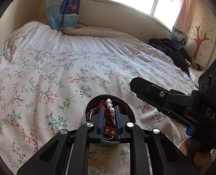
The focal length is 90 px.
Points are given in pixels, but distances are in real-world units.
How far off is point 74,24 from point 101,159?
88.8cm

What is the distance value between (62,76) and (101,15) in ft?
2.843

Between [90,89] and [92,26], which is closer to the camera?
[90,89]

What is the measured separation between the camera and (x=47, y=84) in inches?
7.73

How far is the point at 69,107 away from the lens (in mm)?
172

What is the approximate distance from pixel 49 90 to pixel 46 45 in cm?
39.3

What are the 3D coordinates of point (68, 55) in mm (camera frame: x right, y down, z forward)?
(-186, -151, 352)

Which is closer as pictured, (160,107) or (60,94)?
(160,107)

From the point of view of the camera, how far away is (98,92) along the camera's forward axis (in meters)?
0.227

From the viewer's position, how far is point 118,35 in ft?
2.275

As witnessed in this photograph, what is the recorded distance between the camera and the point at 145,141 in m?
0.064

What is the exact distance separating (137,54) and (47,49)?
579 mm

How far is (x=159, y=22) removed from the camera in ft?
2.549

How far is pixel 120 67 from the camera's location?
0.361 meters

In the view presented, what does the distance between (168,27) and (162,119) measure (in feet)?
4.850

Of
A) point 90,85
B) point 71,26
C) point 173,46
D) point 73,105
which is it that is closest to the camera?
point 73,105

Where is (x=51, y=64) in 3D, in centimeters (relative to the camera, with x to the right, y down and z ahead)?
(-22.5, -9.1, 27.9)

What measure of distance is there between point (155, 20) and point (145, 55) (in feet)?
2.621

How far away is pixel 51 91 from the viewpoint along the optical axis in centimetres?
18.0

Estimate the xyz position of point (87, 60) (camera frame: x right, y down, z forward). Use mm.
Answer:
(-88, -115, 343)

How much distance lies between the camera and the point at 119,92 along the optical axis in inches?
9.38

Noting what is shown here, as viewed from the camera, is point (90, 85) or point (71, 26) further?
point (71, 26)

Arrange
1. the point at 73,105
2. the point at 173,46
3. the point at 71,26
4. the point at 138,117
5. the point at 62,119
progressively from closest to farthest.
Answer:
1. the point at 62,119
2. the point at 73,105
3. the point at 138,117
4. the point at 71,26
5. the point at 173,46
